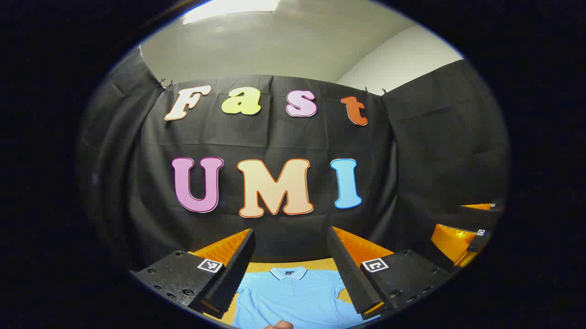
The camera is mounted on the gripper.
Tell me the distance from the camera to point (333, 195).
677 mm

Tell me the distance from the camera to point (267, 221).
607 mm

Tell me the distance from the camera to point (264, 185).
643 mm

Tell me the distance from the camera to point (233, 130).
708 mm

Tell me the distance from the camera to point (283, 141).
736 mm

